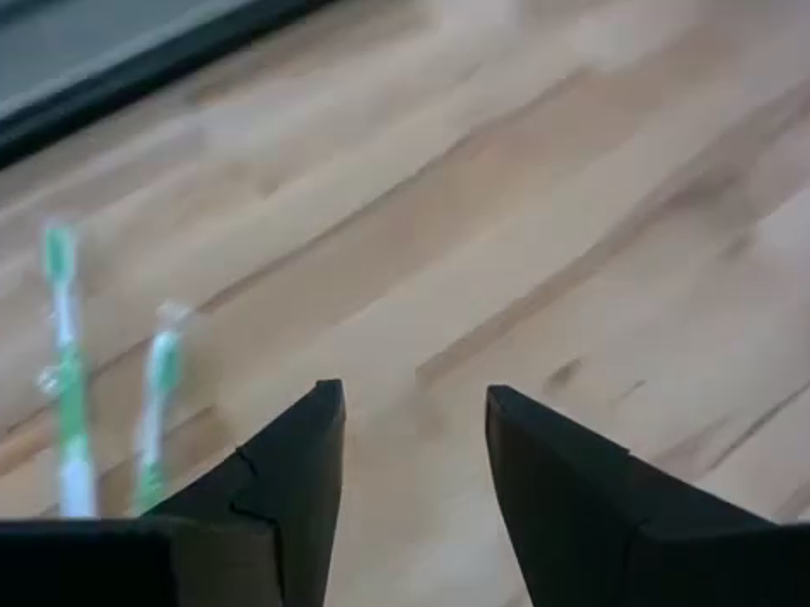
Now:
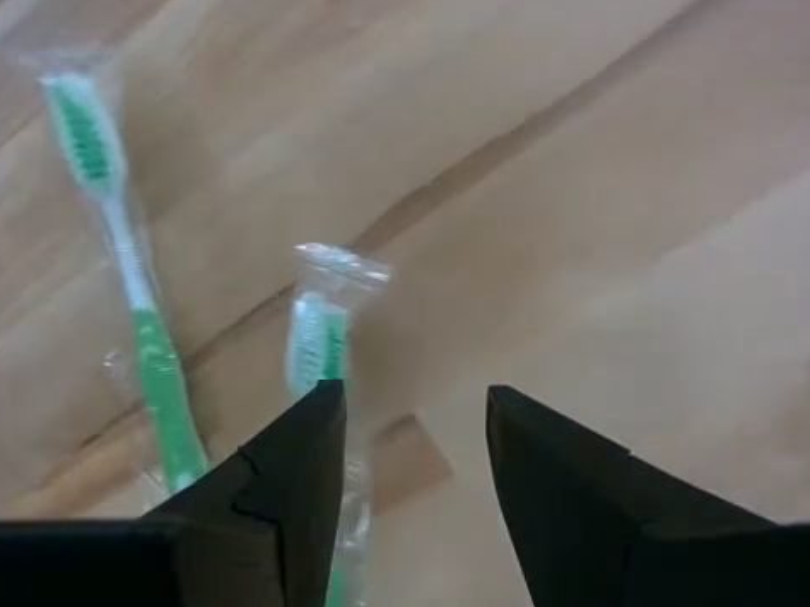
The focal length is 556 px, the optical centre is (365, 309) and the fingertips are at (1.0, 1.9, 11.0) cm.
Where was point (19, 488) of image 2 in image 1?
out of view
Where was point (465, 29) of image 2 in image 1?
[254, 220]
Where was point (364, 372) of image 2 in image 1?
[188, 378]
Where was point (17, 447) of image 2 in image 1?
out of view
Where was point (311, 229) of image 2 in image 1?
[173, 302]
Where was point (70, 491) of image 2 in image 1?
out of view
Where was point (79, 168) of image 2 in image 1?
[49, 269]
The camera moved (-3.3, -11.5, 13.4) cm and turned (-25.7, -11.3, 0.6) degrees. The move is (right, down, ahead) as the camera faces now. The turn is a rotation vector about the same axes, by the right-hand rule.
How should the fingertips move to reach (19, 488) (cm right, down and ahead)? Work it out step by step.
Same point in image 1: out of view, so can't triangulate
Depth by eye ≈ 18.5 cm
Right of the camera ≈ -11.7 cm
Down from the camera ≈ 6.0 cm
Offset = (right, down, depth) - fingertips = (-11.7, 6.0, 18.5) - (1.0, 1.9, 11.0) = (-12.7, 4.1, 7.5) cm
Would the fingertips close on that exact spot? no
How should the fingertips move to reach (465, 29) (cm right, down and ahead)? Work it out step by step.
Same point in image 1: (254, 220)
Lens distortion: small
With the camera's turn undone = (254, 220) rotated by (25.7, 11.3, -0.6) degrees = (354, -71)
Disparity in x = 354 - 465 = -111 px
Pixels from centre = 354 - 365 = -11 px
Depth = (focal length × move right - pixels from centre × move ahead) / disparity = (556 × (-3.3) - (-11) × 13.4) / (-111) = (-1834.8 - (-147.4)) / (-111) = -1687.4 / (-111) = 15.2 cm
Right of the camera = (x - centre x) × depth / focal length = (465 - 365) × 15.2 / 556 = 2.7 cm
Down from the camera = (y - centre y) × depth / focal length = (29 - 309) × 15.2 / 556 = -7.7 cm
Offset = (right, down, depth) - fingertips = (2.7, -7.7, 15.2) - (1.0, 1.9, 11.0) = (1.7, -9.6, 4.2) cm
Would the fingertips close on that exact spot? no
